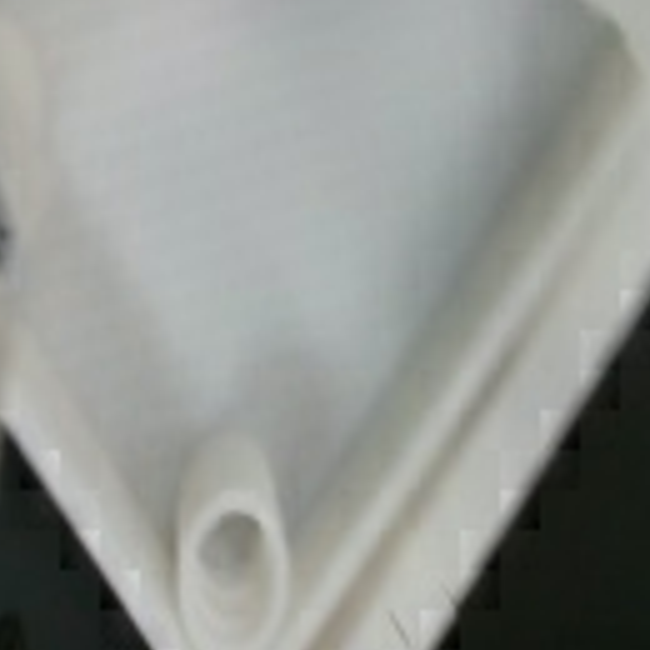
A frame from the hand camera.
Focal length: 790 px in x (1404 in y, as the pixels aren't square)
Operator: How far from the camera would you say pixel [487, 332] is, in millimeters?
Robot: 240 mm
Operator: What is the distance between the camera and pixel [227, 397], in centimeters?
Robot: 25.4 cm
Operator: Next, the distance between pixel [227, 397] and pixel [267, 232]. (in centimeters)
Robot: 3.3 cm
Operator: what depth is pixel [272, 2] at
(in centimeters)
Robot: 23.4 cm
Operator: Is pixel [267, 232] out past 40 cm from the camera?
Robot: no
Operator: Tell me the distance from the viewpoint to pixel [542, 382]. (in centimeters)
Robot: 24.5 cm
